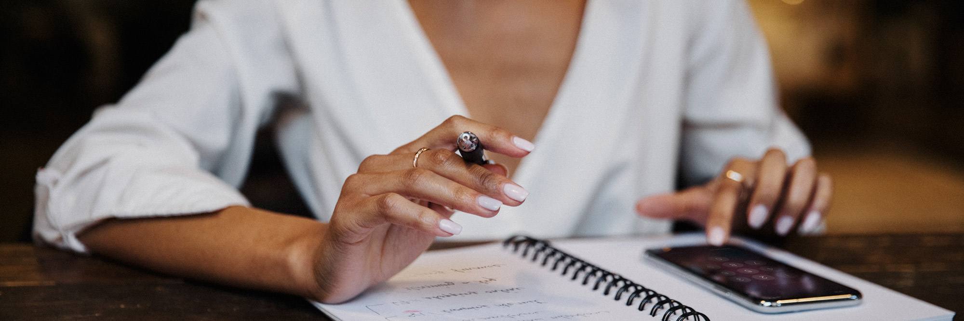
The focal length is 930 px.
- Estimate the distance between the camera and the smartphone. Tell me briefly.
- Somewhere near 21.0 inches.
